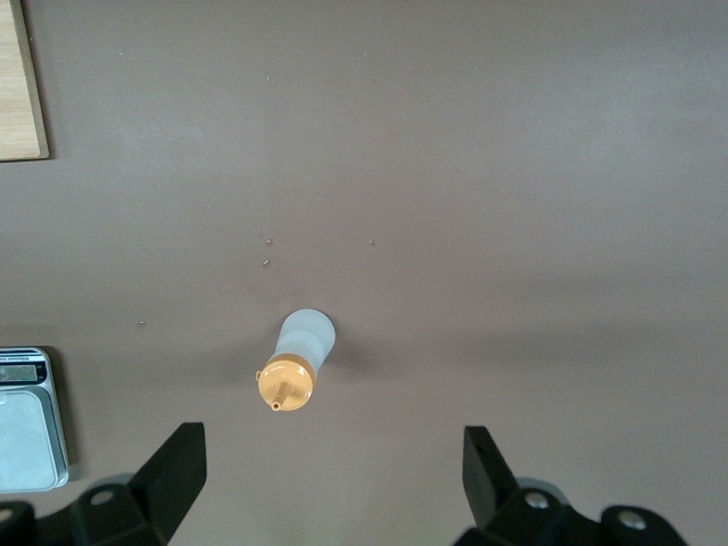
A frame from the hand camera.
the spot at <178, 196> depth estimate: 55.0 cm.
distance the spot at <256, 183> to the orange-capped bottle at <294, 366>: 25.1 cm.
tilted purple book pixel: No tilted purple book visible.
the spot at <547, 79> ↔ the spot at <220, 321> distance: 50.7 cm.
